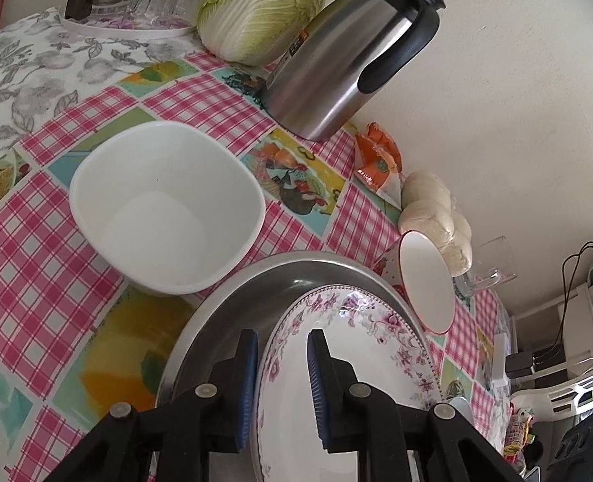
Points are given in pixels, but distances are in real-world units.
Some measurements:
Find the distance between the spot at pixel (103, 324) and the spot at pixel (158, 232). Just about 7.8 cm.
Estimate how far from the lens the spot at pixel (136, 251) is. The camera is 17.4 cm from the spot at pixel (136, 251).
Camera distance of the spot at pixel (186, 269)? Looks like 19.0 cm.
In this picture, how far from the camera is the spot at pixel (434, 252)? Approximately 30.6 cm.
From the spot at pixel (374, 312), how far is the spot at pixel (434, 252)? Just about 16.6 cm.
